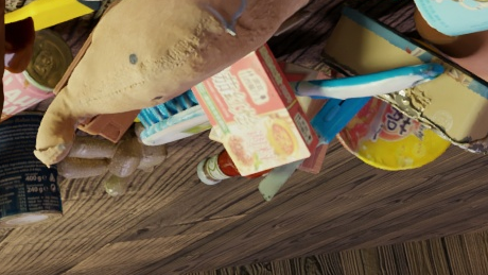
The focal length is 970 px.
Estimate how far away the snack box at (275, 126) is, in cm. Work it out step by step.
Edges: (263, 46), (304, 168)
Physical span ~ 12.6 cm
Span in the image = sqrt((304 - 263)**2 + (168 - 46)**2) = 129 px
Depth = focal length * physical span / span in the image = 970 * 12.6 / 129 = 94.7 cm
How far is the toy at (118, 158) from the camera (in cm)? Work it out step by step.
Edges: (60, 162), (161, 162)
Physical span ~ 11.6 cm
Span in the image = 161 - 60 = 101 px
Depth = focal length * physical span / span in the image = 970 * 11.6 / 101 = 111.4 cm
